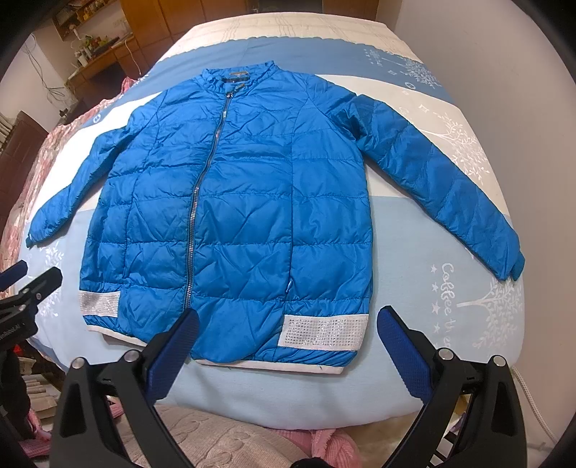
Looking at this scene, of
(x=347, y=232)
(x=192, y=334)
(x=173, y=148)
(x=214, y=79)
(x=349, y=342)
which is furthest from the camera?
(x=214, y=79)

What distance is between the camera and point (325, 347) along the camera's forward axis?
223 millimetres

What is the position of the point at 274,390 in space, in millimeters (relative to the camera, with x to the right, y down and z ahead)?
(-17, 184, 232)

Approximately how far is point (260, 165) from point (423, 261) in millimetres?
274

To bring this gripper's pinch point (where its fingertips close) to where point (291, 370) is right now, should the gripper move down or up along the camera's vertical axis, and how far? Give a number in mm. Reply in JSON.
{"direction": "down", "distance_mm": 112}

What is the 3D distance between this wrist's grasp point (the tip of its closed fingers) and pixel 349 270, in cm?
13.9

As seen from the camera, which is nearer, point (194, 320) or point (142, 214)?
point (194, 320)

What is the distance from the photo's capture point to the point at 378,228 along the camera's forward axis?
29.1 cm

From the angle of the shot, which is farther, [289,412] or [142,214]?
[142,214]

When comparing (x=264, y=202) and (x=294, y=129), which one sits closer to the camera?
(x=264, y=202)

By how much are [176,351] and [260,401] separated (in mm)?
211

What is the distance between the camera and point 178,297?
0.823ft

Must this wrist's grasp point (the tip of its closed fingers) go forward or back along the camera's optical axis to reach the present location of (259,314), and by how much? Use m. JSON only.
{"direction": "forward", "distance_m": 0.115}

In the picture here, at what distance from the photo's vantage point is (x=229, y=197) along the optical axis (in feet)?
0.91

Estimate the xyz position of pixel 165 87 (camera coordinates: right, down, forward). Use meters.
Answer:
(-0.331, -0.424, 0.417)

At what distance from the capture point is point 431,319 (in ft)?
0.82

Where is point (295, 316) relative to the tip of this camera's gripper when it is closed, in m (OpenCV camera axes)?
(0.008, 0.047, 0.112)

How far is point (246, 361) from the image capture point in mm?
235

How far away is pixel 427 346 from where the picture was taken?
2.77 inches

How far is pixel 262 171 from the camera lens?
0.29m

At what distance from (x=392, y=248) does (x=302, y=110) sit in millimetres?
280

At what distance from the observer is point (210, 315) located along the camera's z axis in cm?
24.7

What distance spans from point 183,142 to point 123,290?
0.26 m

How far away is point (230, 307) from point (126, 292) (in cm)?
16.6

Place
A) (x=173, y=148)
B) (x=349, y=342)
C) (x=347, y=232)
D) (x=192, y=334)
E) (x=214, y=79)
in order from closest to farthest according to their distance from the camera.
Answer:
(x=192, y=334) < (x=349, y=342) < (x=347, y=232) < (x=173, y=148) < (x=214, y=79)

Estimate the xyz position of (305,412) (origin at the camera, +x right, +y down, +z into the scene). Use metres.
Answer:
(0.023, 0.217, 0.221)

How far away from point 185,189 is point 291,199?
15.2 centimetres
